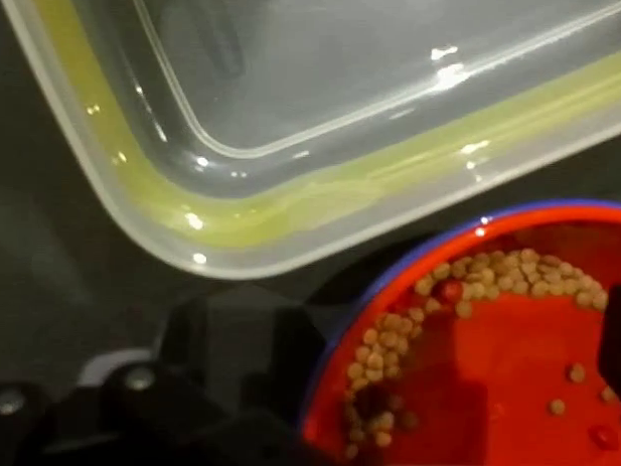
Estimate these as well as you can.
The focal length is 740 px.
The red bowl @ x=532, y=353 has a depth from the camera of 240 millimetres.
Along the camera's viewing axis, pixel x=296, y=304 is 230 millimetres out.
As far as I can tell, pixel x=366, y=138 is 217 millimetres from the camera.
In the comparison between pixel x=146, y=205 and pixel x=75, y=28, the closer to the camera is pixel x=146, y=205.
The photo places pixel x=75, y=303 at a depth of 220 millimetres.
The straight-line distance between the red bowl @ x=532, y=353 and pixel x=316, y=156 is 95 millimetres.
